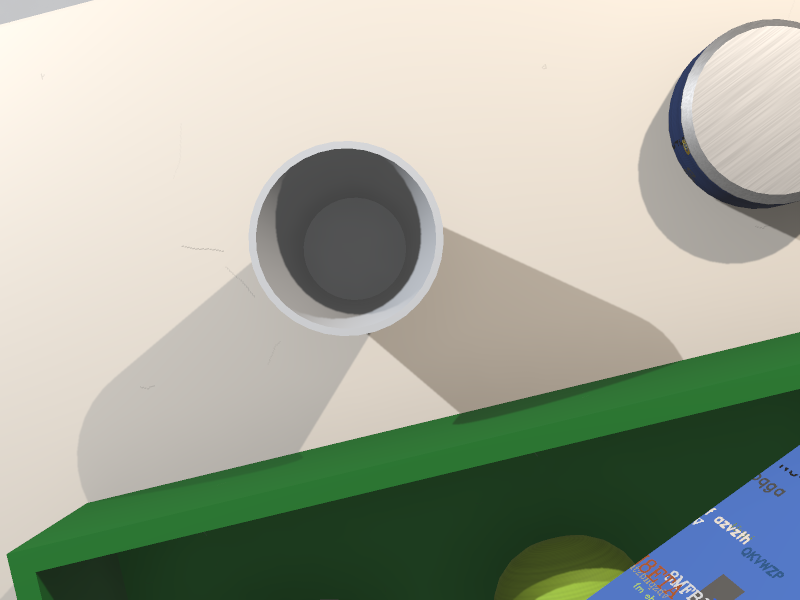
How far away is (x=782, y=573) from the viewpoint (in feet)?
1.438

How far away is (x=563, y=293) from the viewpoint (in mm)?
588

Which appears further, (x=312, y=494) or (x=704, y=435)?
(x=704, y=435)

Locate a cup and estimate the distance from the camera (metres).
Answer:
(346, 238), 0.584 metres

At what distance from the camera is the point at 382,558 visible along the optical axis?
58.5 centimetres

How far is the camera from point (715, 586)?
0.447 m

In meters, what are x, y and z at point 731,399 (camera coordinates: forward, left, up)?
(0.468, -0.128, -0.038)

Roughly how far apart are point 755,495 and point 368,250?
0.214 m

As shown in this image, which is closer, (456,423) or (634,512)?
(456,423)

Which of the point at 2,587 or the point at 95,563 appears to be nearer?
the point at 95,563

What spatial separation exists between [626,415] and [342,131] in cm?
20.9

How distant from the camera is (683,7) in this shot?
1.931 ft

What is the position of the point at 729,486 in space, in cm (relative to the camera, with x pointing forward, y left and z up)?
(58.5, -15.8, -9.0)

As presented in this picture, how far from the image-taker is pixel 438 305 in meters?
0.588

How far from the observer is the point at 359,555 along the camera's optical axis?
585 millimetres

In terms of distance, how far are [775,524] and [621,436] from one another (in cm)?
13.2

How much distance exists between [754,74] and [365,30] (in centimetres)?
18.3

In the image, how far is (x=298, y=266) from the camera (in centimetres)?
56.5
